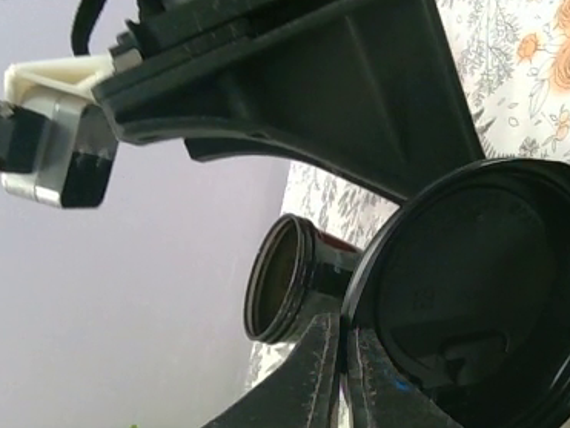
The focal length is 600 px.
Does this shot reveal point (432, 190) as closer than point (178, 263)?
Yes

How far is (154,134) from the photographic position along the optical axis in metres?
0.186

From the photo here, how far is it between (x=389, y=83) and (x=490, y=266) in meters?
0.063

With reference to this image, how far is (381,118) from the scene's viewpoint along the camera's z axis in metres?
0.185

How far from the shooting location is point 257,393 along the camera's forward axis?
9.4 cm

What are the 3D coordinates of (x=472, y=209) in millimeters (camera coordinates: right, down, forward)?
(49, -1, 155)

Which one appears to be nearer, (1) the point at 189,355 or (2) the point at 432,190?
(2) the point at 432,190

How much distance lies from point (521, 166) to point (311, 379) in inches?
3.34

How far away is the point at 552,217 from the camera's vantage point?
16.2 centimetres

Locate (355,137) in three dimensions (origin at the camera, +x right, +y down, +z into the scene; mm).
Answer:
(22, -24, 187)

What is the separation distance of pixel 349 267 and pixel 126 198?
409 mm

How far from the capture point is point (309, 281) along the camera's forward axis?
37.0cm

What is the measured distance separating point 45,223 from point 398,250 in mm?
611

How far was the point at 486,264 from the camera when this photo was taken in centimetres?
16.1

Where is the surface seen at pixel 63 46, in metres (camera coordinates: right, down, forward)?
(-0.255, -0.193, 0.745)

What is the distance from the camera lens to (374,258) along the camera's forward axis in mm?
142

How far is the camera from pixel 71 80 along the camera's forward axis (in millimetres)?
224

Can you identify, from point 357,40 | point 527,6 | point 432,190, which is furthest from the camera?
point 527,6

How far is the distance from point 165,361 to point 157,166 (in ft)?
0.763

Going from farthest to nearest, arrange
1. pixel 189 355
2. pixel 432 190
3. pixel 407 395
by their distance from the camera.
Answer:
pixel 189 355, pixel 432 190, pixel 407 395

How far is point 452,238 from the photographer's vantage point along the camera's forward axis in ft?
0.508

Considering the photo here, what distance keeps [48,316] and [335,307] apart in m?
0.402
